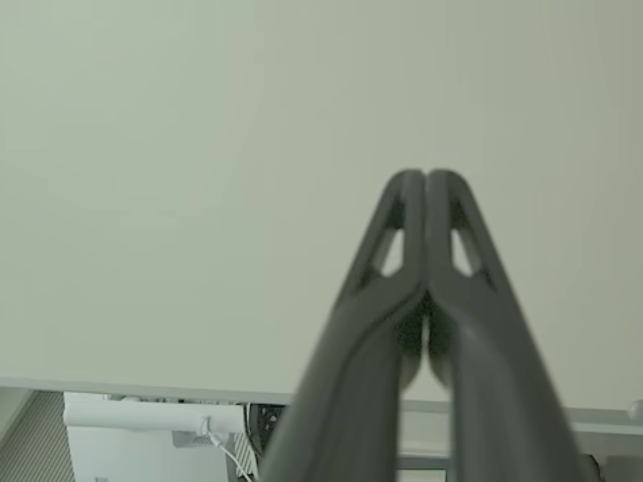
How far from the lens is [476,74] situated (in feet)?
2.323

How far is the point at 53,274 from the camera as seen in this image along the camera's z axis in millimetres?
992

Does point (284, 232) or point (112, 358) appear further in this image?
point (112, 358)

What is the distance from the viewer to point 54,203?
916 mm

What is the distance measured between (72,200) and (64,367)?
0.321 m

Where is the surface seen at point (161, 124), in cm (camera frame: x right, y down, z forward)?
(-18.9, -14.1, 81.7)

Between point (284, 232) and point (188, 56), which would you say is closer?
point (188, 56)

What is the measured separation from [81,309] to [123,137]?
309 mm

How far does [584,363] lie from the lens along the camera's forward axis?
0.942m

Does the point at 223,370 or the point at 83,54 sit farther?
the point at 223,370

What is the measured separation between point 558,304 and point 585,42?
377 millimetres

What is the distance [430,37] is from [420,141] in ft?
0.425

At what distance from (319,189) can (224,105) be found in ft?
0.500

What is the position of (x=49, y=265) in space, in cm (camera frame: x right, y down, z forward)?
(-36.8, 2.8, 98.4)

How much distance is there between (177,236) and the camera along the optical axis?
91.7 centimetres

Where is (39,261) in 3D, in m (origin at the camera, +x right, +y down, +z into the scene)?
(-0.380, 0.023, 0.983)

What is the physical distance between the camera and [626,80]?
0.679 m

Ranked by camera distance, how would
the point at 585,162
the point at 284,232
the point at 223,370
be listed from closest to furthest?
the point at 585,162, the point at 284,232, the point at 223,370

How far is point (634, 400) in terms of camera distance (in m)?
0.970

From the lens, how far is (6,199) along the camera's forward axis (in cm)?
92.4

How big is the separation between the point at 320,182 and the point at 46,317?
48.2cm

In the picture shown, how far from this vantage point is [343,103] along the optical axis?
2.487 feet

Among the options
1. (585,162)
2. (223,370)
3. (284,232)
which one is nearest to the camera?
(585,162)
